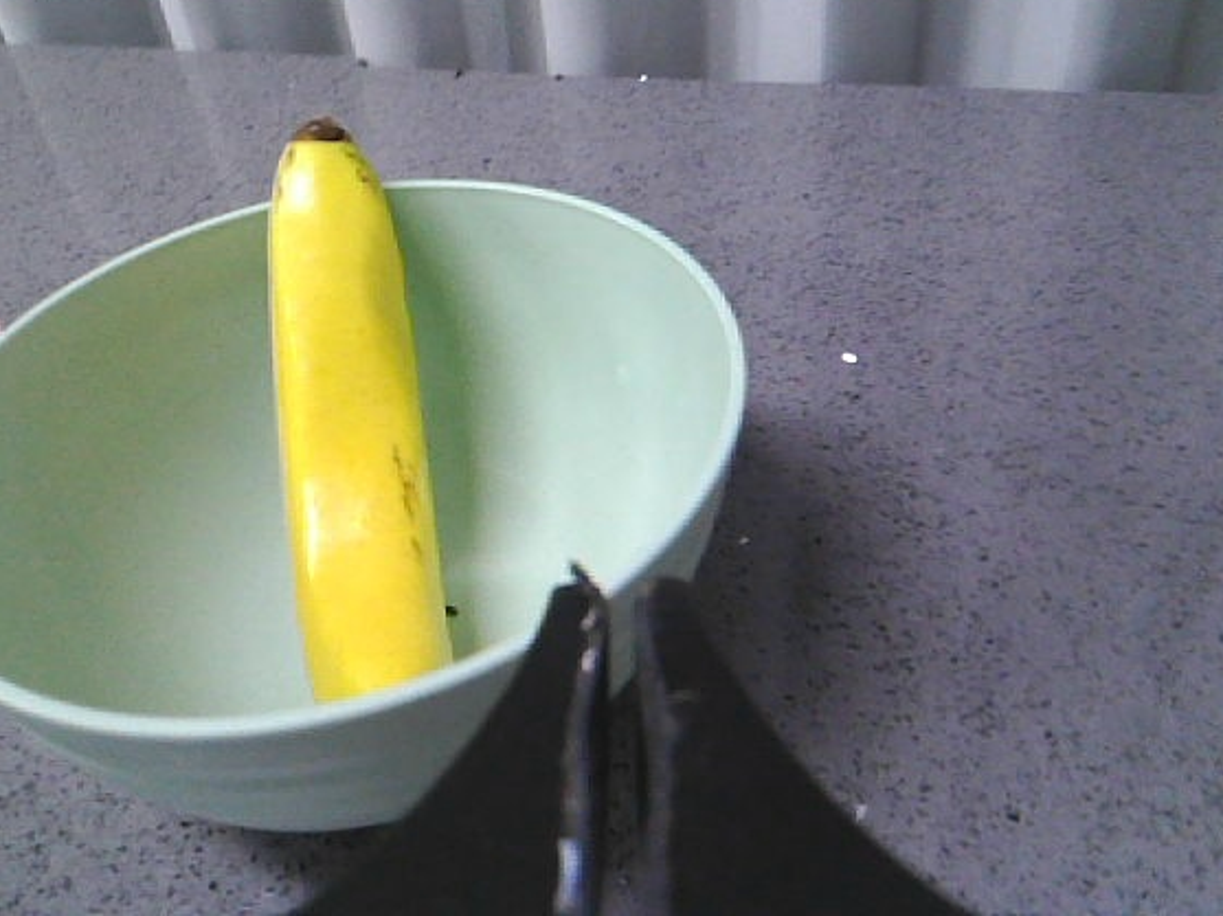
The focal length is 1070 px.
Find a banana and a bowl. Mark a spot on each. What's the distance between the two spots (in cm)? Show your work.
Banana: pixel (363, 532), depth ~ 27.3 cm
Bowl: pixel (95, 574), depth ~ 27.9 cm
Gap in the image plane ~ 7.1 cm
Depth gap = 27.9 - 27.3 = 0.6 cm
Total distance = sqrt(gap in the image plane**2 + depth gap**2) = sqrt(7.1**2 + 0.6**2) = 7.1 cm
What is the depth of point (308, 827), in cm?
21.8
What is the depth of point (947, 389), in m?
0.382
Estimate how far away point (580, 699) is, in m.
0.087
